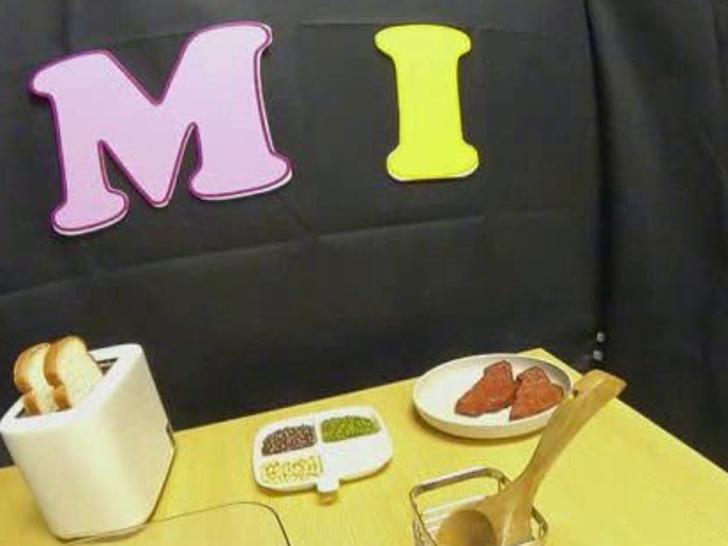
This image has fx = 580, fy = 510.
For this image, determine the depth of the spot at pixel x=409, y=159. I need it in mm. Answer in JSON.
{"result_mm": 886}
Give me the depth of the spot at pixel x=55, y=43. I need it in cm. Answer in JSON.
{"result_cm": 68.9}
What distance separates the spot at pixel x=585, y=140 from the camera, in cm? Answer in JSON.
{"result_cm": 98.3}
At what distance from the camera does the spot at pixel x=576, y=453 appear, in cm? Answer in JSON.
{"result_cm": 53.7}
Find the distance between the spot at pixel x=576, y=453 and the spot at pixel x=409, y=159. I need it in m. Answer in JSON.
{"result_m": 0.565}
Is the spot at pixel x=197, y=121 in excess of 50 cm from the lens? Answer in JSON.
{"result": true}
